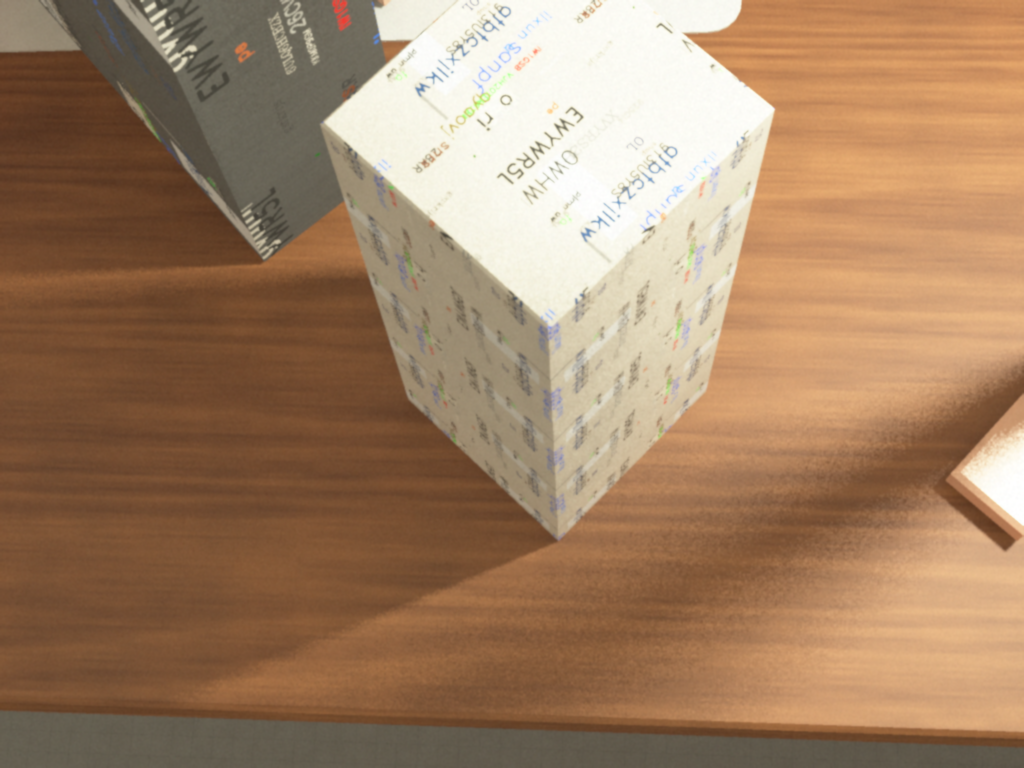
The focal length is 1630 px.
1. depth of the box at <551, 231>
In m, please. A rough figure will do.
Somewhere near 0.36 m.
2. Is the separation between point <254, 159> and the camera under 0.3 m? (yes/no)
no
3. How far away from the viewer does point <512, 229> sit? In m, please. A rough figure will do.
About 0.36 m from the camera.
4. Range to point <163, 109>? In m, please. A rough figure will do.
Somewhere near 0.52 m.
